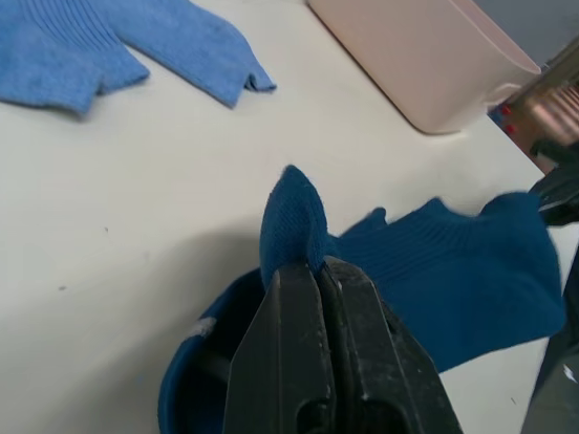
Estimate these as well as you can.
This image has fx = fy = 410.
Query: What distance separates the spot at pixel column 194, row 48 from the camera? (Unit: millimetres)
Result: About 262mm from the camera.
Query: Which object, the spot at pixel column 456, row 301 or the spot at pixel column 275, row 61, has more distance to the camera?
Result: My answer is the spot at pixel column 275, row 61.
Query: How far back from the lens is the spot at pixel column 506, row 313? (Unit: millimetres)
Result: About 187mm from the camera.
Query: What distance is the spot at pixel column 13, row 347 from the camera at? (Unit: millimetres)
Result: It's 112mm away.
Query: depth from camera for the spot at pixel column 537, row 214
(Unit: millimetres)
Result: Somewhere near 209mm.
